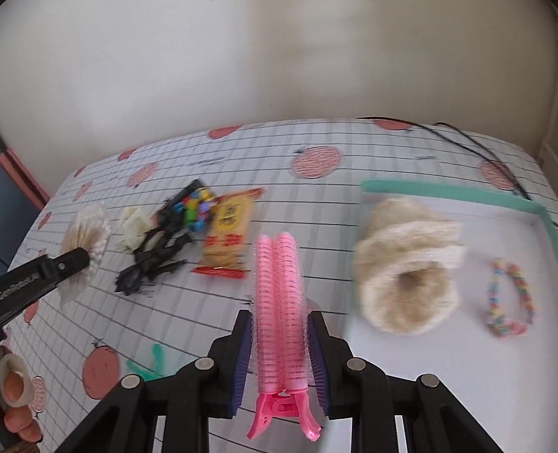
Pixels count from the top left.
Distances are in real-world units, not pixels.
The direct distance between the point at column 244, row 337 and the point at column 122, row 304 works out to 8 inches.
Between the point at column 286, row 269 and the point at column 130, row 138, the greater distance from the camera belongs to the point at column 130, row 138.
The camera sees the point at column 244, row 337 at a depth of 4 inches.
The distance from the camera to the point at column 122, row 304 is 9 inches.
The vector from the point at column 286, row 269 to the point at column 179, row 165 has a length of 14 inches.
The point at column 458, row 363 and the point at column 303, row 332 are 5 inches apart.
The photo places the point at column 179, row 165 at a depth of 15 inches.
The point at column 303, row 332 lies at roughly 4 inches from the camera.
